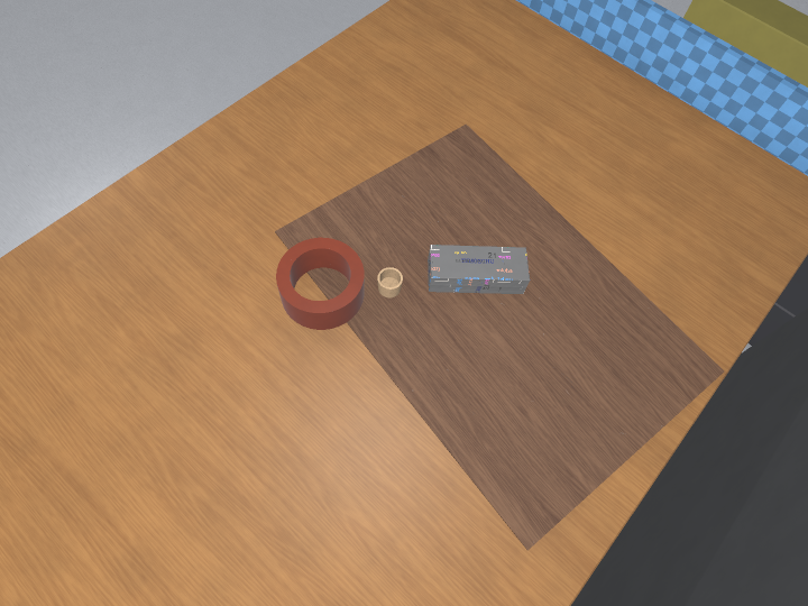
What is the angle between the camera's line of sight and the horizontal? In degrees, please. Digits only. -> 62
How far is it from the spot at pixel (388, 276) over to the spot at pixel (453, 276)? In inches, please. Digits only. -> 3.5
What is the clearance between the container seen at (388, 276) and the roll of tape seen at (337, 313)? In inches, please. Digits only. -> 0.7
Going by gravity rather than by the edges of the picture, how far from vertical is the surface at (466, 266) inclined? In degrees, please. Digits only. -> 90
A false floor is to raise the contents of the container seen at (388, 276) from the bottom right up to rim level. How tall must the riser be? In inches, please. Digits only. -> 0.8
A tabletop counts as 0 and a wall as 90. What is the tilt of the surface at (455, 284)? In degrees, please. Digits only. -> 90
